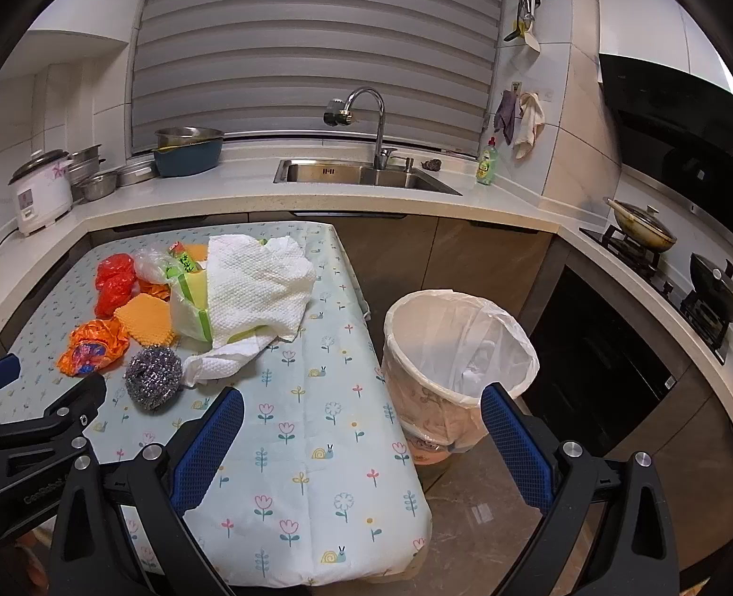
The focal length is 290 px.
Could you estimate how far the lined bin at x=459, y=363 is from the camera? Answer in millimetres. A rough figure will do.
Around 568 millimeters.
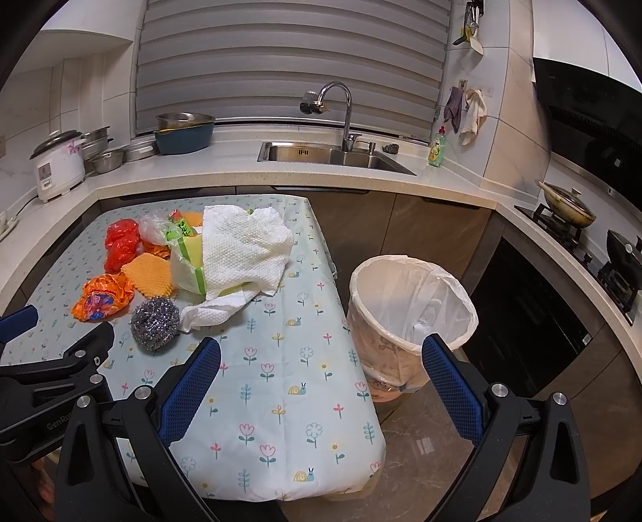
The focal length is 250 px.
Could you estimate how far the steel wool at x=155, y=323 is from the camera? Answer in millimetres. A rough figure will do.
Around 243 millimeters.
